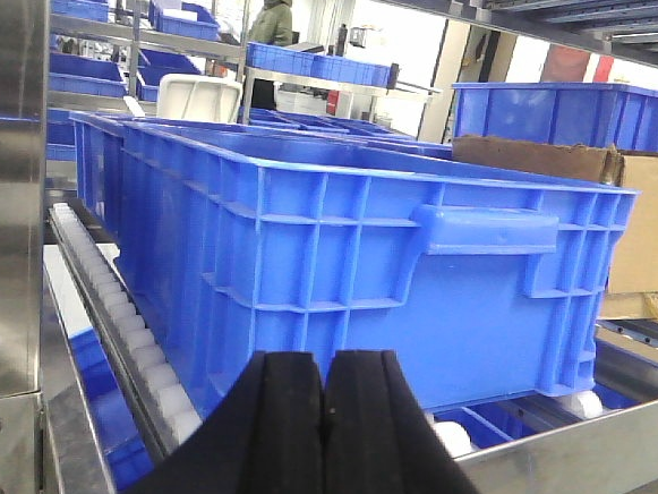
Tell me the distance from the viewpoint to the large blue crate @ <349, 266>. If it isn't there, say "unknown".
0.311 m
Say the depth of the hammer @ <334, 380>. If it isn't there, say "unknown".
unknown
